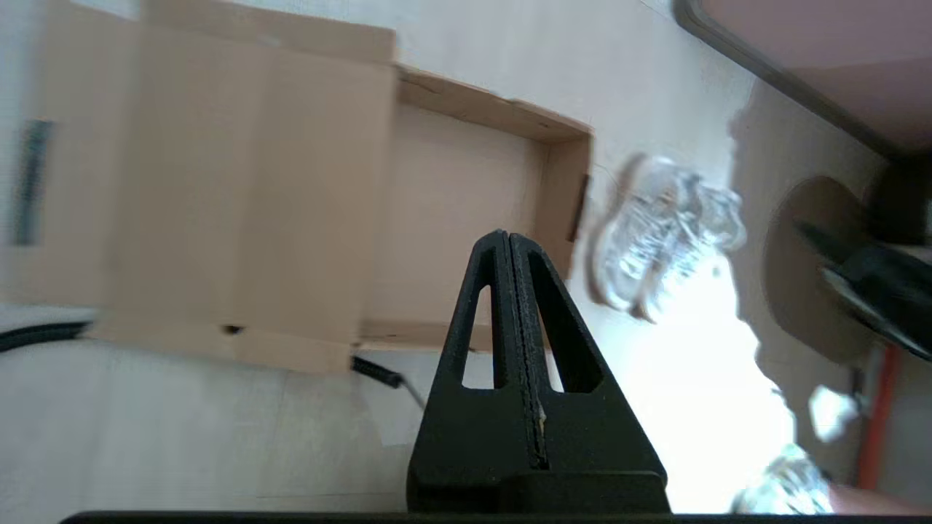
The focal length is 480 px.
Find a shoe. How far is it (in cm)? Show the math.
Location: (638, 231)
Edge pixels: (602, 300), (675, 164)
Span in the image = √((675 - 602)² + (300 - 164)²) = 154 px
True span ≈ 29.9 cm
Distance from the camera = focal length · true span / span in the image = 480 · 29.9 / 154 = 93.2 cm
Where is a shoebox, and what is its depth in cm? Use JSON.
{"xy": [270, 177], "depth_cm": 59.6}
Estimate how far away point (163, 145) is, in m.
0.59
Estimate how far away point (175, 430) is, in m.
0.64
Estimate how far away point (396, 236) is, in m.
0.73
